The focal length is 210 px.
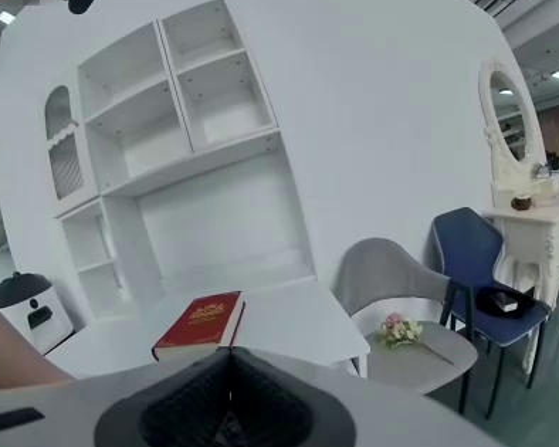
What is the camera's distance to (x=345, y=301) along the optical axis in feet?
2.860

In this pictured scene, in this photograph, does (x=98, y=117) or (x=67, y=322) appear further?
(x=67, y=322)

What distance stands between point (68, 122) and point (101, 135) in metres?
0.158

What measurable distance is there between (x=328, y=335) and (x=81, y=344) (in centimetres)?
84.5

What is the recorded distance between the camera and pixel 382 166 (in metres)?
0.960

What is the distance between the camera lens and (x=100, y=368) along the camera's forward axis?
1.214 ft

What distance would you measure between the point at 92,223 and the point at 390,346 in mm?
1462

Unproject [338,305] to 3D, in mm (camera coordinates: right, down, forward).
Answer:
(159, 211, 543)

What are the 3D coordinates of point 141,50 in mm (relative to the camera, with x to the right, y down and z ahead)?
(-581, -826, 713)

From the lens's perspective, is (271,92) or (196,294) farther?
(196,294)

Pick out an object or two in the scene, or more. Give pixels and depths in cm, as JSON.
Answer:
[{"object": "red book", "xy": [202, 322], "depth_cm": 47.9}]

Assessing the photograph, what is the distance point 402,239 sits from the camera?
0.996 metres

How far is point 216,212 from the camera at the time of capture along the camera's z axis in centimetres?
92.1

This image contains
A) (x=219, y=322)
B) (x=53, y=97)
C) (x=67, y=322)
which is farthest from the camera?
(x=67, y=322)

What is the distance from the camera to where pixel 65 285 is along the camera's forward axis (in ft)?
2.898

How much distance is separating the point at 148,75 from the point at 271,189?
85.3 centimetres

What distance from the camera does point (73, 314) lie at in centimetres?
90.0

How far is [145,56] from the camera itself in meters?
0.757
